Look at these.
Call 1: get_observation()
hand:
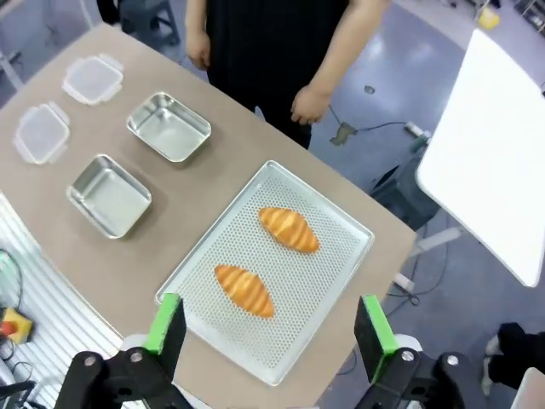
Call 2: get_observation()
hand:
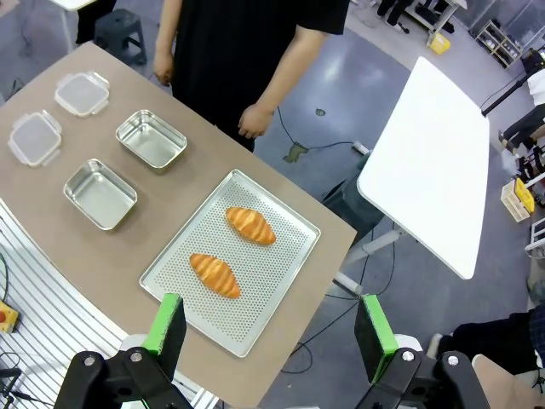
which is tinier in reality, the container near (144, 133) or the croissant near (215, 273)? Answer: the croissant
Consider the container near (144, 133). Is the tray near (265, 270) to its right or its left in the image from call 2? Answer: right
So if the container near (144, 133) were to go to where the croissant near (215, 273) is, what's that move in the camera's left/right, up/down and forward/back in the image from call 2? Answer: right by 23.8 cm, down by 36.5 cm and back by 13.6 cm
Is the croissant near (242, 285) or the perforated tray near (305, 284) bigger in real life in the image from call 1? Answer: the perforated tray
